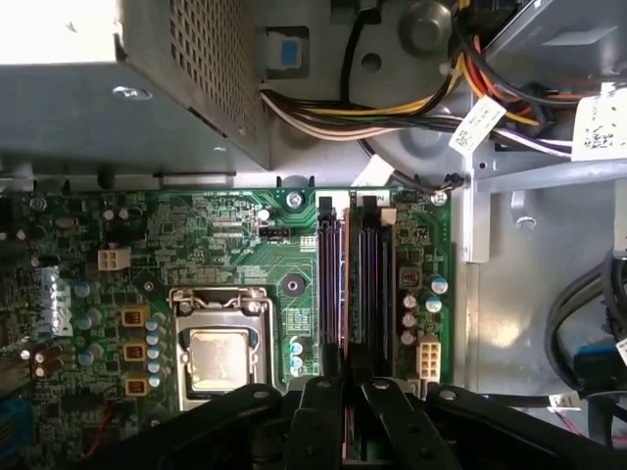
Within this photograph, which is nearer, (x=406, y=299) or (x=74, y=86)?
(x=74, y=86)

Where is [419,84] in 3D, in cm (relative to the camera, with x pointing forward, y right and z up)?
(20.0, 5.5, 8.0)

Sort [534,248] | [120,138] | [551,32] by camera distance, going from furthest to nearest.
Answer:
1. [534,248]
2. [551,32]
3. [120,138]

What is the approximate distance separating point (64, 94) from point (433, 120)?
161mm

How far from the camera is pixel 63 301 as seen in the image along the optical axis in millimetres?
202

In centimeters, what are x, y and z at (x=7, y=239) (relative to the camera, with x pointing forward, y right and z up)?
(19.4, -15.6, 0.0)

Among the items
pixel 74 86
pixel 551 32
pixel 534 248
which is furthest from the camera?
pixel 534 248

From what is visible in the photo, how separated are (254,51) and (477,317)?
17.7cm

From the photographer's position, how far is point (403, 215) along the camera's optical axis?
196 mm

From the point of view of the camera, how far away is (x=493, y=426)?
0.299 feet

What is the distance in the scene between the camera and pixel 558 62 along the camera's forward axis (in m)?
0.15

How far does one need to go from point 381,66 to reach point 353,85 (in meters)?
0.02

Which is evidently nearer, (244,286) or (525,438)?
(525,438)

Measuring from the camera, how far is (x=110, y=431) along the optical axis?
20.7 cm

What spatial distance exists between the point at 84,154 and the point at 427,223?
15.3 cm

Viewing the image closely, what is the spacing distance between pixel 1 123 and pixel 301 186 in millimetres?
133

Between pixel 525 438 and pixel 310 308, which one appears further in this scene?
pixel 310 308

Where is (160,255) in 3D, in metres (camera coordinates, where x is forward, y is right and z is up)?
(0.199, -0.079, -0.008)

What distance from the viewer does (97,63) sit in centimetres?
5.4

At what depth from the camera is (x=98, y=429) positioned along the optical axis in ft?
0.68

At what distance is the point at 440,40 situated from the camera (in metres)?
0.20

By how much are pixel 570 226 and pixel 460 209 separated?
66 mm

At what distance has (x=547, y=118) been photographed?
0.565ft
